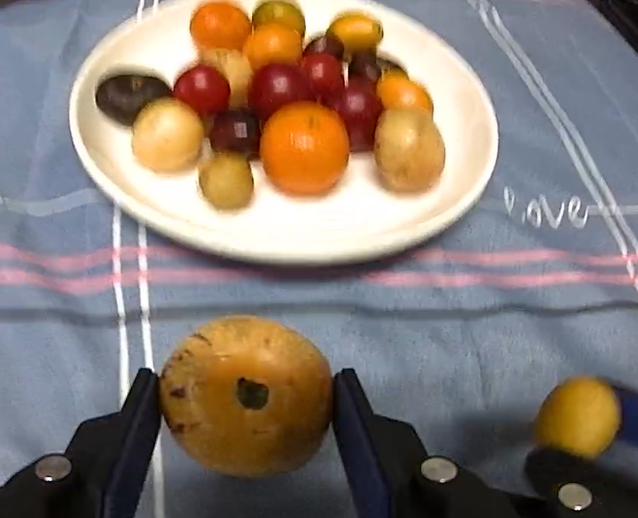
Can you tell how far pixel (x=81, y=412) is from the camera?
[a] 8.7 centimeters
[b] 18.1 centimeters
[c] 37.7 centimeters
b
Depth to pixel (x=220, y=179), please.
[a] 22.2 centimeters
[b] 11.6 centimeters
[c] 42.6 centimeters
a
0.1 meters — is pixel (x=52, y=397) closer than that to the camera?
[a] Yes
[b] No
b
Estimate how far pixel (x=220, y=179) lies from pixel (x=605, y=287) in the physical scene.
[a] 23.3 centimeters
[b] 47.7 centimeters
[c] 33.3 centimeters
a
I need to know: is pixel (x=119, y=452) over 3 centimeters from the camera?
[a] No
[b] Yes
b
